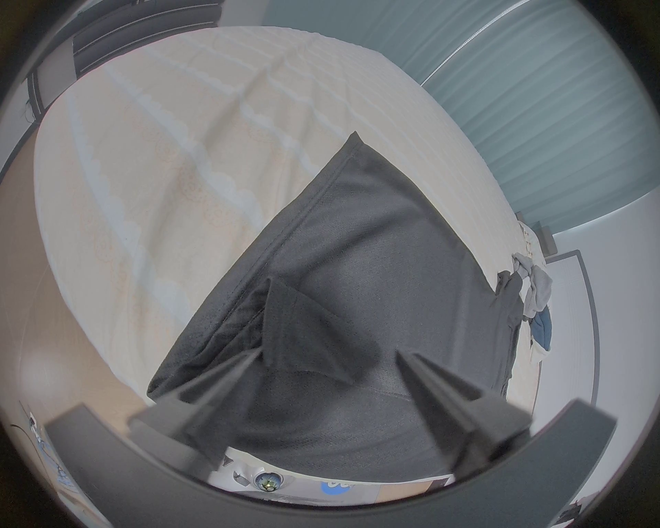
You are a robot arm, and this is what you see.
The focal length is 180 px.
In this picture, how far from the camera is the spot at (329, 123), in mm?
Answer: Approximately 178 mm.
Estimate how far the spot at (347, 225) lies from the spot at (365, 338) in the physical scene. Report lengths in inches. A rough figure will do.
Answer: Roughly 3 in in a straight line.
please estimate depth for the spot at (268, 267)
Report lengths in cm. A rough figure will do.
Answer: 11 cm from the camera.
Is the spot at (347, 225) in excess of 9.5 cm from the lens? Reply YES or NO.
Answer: YES
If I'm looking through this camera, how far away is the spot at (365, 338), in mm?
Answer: The spot at (365, 338) sits about 123 mm away.
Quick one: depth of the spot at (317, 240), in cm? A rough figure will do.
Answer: Close to 12 cm.
